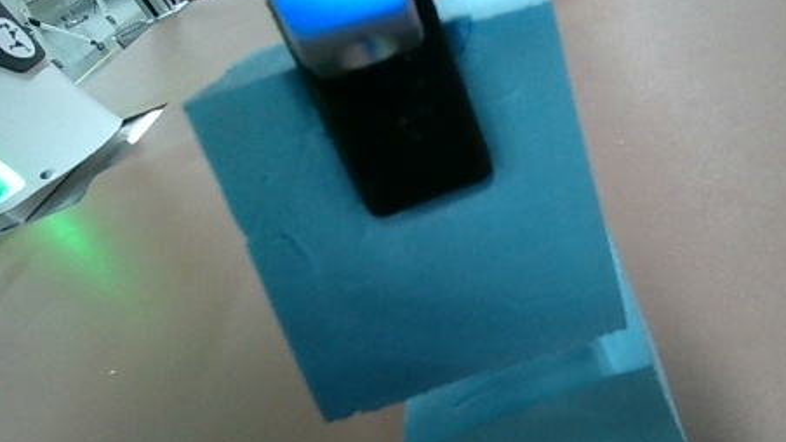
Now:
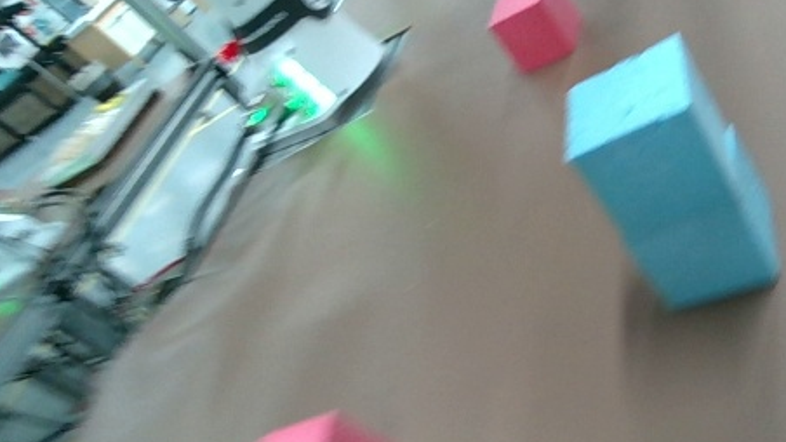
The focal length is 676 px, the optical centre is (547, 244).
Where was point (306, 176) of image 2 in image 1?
out of view
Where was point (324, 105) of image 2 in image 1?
[12, 188]
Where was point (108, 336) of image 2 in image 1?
out of view
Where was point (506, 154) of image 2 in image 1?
[252, 266]
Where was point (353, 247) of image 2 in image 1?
out of view
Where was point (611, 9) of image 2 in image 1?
hidden
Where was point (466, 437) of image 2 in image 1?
out of view
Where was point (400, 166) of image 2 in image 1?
[95, 279]
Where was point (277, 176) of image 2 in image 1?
out of view
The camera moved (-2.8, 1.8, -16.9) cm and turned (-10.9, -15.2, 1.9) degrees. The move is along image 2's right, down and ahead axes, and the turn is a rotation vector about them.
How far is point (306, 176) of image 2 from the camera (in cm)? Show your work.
Match in image 1: out of view, so can't triangulate
Depth by eye ~ 78.9 cm
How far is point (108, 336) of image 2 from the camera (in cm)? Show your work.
Match in image 1: out of view, so can't triangulate
Depth by eye ~ 80.1 cm
